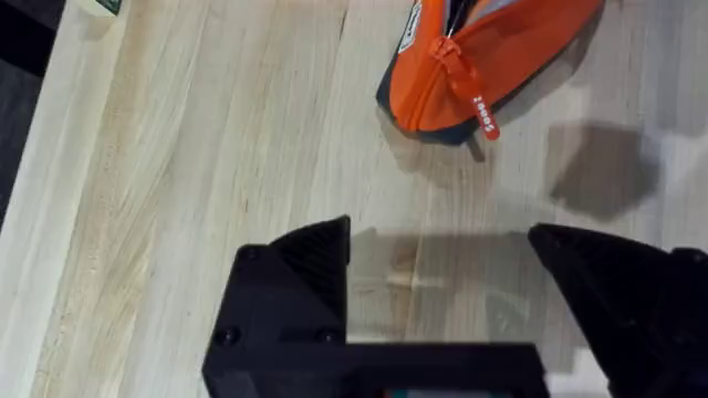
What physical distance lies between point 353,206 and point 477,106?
123 mm

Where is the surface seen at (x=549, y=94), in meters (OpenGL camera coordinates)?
(0.146, 0.081, -0.297)

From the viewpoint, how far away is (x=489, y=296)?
282mm

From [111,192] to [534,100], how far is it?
1.222 ft

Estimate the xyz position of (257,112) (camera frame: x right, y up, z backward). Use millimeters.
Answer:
(-82, 80, -352)

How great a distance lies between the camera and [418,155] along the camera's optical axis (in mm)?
311

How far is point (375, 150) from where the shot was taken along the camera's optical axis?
32.0 centimetres

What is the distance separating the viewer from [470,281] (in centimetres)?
28.6

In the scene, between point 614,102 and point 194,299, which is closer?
point 614,102

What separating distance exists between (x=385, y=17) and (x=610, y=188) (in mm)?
218

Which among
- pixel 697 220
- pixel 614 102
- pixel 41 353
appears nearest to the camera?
pixel 697 220

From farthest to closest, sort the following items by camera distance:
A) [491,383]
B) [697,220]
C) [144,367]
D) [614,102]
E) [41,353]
[41,353] > [144,367] > [614,102] > [697,220] > [491,383]

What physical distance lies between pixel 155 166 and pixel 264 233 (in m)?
0.128

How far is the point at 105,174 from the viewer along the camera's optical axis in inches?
14.92

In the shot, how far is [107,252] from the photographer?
14.27 inches

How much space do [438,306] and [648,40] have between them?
0.243 m

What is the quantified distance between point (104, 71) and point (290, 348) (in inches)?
16.29

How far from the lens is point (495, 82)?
26.6 centimetres

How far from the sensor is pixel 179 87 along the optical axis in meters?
0.376

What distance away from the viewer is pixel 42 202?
391 mm

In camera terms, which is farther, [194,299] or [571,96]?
[194,299]

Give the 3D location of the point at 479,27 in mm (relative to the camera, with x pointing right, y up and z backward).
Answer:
(72, 99, -226)

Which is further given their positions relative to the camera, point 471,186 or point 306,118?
point 306,118
